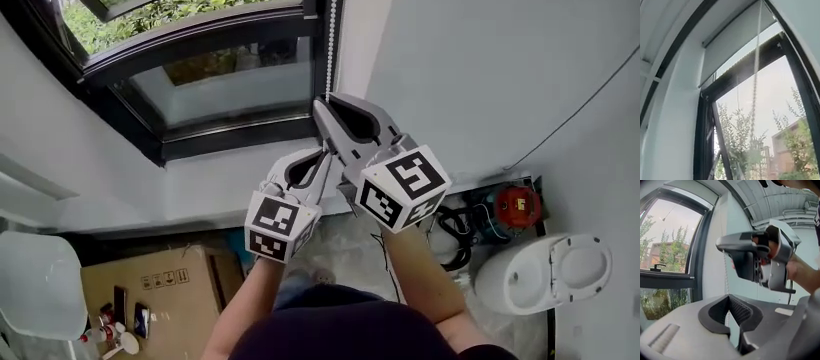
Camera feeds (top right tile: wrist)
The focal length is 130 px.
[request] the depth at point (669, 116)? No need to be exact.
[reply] Around 77 centimetres
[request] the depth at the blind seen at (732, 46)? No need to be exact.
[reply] Around 91 centimetres
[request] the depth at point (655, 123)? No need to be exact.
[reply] Around 145 centimetres
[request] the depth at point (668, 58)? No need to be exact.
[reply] Around 185 centimetres
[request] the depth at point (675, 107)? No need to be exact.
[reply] Around 83 centimetres
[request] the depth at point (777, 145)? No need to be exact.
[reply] Around 56 centimetres
